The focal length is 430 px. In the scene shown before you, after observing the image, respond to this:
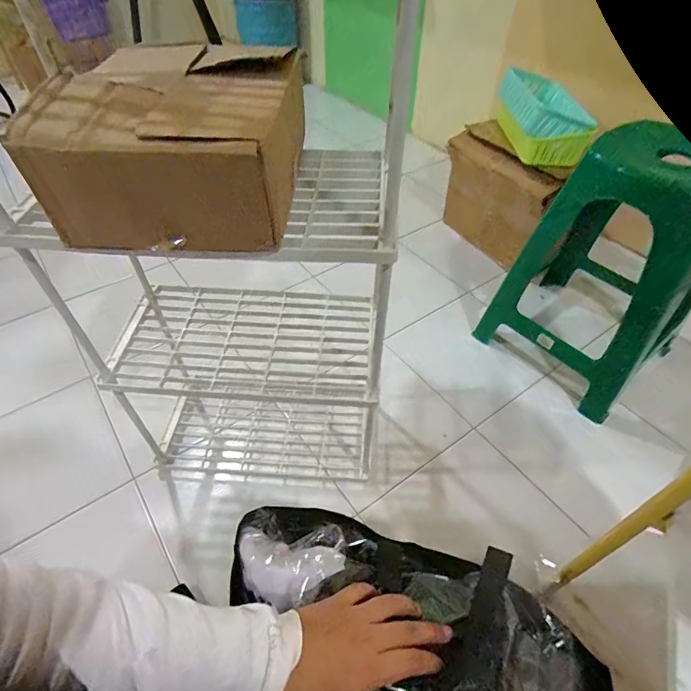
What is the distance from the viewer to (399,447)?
2.835 feet

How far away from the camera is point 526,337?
1.011 metres

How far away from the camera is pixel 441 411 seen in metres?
0.916

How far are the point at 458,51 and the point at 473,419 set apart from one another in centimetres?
146.6

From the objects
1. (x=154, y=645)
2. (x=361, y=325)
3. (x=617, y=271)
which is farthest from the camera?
(x=617, y=271)

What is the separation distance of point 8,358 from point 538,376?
1.234 meters

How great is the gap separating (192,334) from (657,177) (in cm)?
84.1

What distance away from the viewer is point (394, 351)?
99.8 cm

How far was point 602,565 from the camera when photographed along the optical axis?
1.866ft

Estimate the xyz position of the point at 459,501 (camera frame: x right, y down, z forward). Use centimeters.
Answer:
(20.6, 28.1, 78.2)

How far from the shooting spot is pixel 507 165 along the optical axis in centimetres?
110.2

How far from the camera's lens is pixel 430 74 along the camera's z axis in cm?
172.9

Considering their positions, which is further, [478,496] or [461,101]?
[461,101]

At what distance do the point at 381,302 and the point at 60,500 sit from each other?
70.7 centimetres

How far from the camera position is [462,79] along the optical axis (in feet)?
5.588

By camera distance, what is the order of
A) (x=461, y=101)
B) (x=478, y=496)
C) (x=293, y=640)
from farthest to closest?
(x=461, y=101) → (x=478, y=496) → (x=293, y=640)

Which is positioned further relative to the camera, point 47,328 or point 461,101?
point 461,101

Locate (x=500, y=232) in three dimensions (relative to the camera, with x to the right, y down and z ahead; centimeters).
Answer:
(44.3, -32.3, 124.3)

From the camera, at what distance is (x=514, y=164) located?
1099 mm

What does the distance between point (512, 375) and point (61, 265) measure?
115.8 cm

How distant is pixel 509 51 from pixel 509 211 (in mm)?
551

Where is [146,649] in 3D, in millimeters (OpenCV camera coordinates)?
(-137, 209, 299)
